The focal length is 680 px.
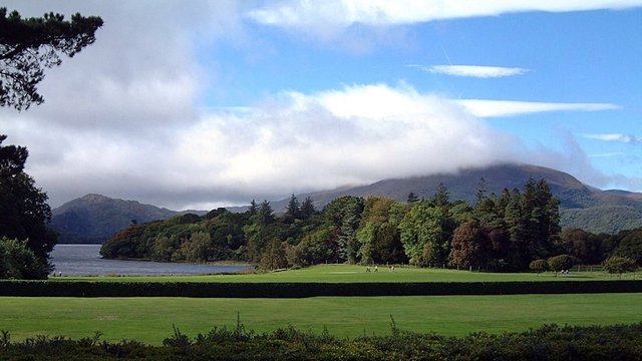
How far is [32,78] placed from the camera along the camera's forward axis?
63.0 ft

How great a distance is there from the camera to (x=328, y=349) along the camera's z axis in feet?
38.1

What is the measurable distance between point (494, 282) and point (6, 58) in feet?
138

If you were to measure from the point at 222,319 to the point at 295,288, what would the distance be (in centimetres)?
1954

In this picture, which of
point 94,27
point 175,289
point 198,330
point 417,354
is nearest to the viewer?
point 417,354

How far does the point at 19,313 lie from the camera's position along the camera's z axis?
99.0ft

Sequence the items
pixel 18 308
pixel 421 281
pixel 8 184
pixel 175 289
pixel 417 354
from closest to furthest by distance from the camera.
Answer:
1. pixel 417 354
2. pixel 18 308
3. pixel 175 289
4. pixel 421 281
5. pixel 8 184

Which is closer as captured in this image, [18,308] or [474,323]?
[474,323]

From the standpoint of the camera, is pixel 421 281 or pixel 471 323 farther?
pixel 421 281

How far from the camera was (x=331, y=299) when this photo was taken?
45.5 m

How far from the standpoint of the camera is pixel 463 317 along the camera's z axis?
102 ft

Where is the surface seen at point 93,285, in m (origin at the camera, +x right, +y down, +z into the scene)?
(-15.16, 7.00, 45.50)

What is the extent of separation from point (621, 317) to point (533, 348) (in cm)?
2195

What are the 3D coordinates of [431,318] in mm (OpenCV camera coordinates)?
(4913, 6114, 30219)

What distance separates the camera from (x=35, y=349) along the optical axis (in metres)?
10.8

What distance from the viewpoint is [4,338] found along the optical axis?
11867mm

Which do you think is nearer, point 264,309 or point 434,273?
point 264,309

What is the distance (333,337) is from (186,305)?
86.1 feet

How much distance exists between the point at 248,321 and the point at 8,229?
52.9 m

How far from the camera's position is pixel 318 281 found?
56.5 metres

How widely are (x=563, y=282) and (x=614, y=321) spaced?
2589cm

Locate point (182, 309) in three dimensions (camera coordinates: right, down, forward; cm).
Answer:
(-708, 656, 3472)

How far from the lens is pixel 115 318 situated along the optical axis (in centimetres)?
2878
